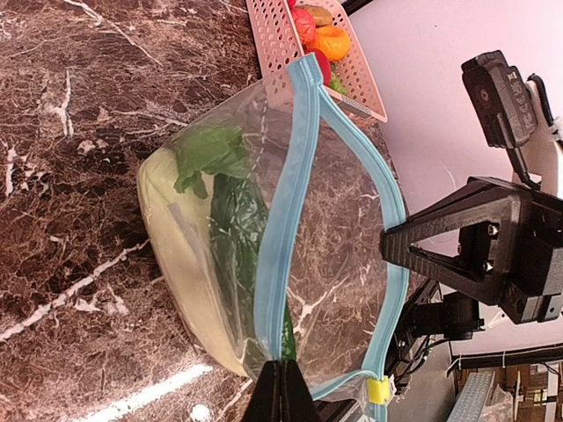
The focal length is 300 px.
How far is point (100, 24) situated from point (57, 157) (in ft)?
0.542

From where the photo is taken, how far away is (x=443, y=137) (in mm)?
620

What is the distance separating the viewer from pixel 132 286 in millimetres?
220

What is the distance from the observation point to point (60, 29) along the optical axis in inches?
8.29

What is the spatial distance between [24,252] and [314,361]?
1.038ft

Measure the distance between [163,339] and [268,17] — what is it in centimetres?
43.0

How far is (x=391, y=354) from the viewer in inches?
17.68

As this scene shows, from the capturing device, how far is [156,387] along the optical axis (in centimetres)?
20.6

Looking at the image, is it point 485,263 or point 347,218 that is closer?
point 485,263

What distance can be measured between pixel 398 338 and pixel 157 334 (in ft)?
1.347

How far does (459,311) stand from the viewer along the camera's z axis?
425 mm

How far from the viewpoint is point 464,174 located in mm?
600

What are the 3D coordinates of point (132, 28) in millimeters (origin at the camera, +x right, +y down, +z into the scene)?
(-160, -207, 271)

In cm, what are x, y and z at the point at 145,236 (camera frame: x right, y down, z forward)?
(-10.8, 2.0, 23.9)

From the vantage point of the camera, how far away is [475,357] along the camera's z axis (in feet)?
2.016

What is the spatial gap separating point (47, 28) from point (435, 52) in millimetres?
748

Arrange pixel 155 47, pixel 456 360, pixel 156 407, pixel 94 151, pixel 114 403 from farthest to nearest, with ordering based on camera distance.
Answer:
pixel 456 360
pixel 155 47
pixel 94 151
pixel 156 407
pixel 114 403

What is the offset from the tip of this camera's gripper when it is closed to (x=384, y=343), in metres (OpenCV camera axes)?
(0.070, 0.032, 0.083)

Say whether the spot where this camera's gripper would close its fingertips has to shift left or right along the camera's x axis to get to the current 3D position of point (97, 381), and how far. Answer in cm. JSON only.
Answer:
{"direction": "left", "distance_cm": 13.6}

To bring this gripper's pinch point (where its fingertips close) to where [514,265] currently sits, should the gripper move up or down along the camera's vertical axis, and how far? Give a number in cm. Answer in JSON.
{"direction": "up", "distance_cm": 2.5}

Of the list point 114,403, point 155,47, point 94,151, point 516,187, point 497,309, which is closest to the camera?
point 516,187

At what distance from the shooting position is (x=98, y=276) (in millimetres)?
203

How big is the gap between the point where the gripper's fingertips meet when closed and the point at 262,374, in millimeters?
15

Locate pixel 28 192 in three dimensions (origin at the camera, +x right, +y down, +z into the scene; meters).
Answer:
(-0.187, -0.014, 0.177)

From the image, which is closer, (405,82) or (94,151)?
(94,151)

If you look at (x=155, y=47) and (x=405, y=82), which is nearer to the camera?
(x=155, y=47)

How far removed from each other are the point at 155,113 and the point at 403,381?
0.571 m
